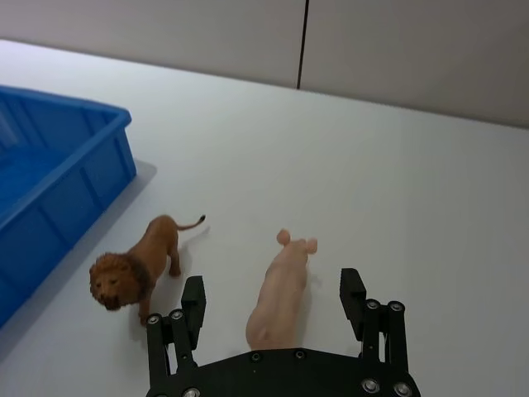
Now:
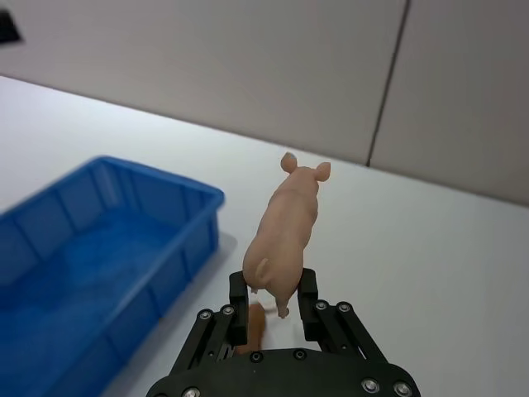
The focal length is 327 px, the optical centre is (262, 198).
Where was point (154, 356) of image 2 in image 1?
[64, 285]
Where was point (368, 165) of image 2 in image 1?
[298, 87]
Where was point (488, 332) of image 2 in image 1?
[406, 225]
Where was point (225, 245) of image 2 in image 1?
[143, 174]
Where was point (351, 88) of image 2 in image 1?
[270, 0]
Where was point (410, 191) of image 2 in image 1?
[338, 109]
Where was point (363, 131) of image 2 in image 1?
[288, 50]
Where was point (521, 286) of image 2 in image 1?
[437, 183]
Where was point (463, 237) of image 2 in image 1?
[387, 146]
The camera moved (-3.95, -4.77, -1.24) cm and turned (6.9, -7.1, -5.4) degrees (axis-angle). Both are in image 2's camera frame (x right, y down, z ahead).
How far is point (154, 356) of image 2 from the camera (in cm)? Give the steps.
Match in image 1: (64, 285)
Lens distortion: small
Without the rotation = (64, 285) rotated by (-6.9, 7.1, 5.4) degrees = (101, 304)
Shift in x = 101 - 154 = -53 px
Pixels from centre = 101 - 262 = -161 px
Depth = (focal length * move right - pixels from centre * move ahead) / shift = (327 * (-3.95) - (-161) * (-1.24)) / (-53) = (-1291.65 - 199.64) / (-53) = -1491.29 / (-53) = 28.1 cm
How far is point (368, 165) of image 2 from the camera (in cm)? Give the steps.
Match in image 1: (298, 87)
Lens distortion: small
Without the rotation = (298, 87) rotated by (-6.9, 7.1, 5.4) degrees = (346, 133)
Shift in y = 133 - 165 = -32 px
Pixels from centre = 133 - 198 = -65 px
Depth = (focal length * move down - pixels from centre * move ahead) / shift = (327 * (-4.77) - (-65) * (-1.24)) / (-32) = (-1559.79 - 80.6) / (-32) = -1640.39 / (-32) = 51.3 cm
